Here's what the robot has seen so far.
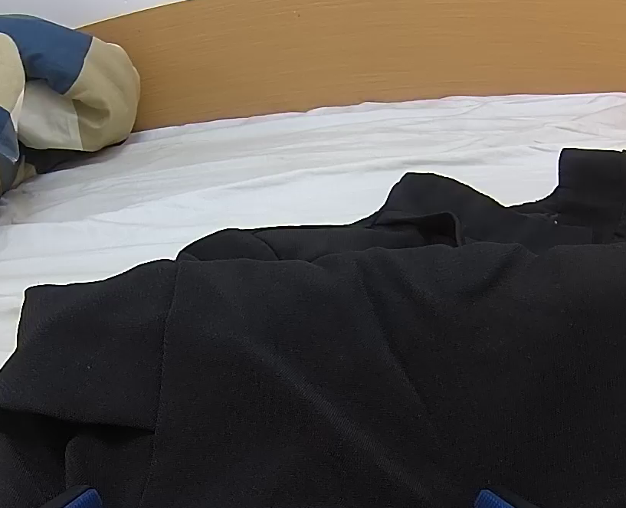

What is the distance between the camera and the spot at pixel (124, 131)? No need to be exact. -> about 89 cm
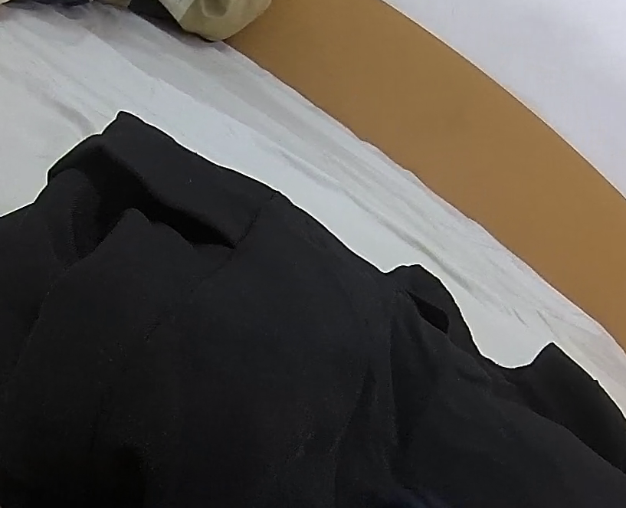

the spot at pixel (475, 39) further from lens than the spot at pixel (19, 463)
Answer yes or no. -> yes
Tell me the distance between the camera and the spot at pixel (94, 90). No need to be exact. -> about 42 cm
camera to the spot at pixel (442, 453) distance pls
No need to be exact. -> about 14 cm
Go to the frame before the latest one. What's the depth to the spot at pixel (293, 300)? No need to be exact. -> about 19 cm
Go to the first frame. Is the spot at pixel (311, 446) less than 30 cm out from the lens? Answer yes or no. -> yes
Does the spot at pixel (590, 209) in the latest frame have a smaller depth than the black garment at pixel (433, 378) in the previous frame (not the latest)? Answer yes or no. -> no
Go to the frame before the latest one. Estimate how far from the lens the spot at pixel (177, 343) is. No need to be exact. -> about 18 cm
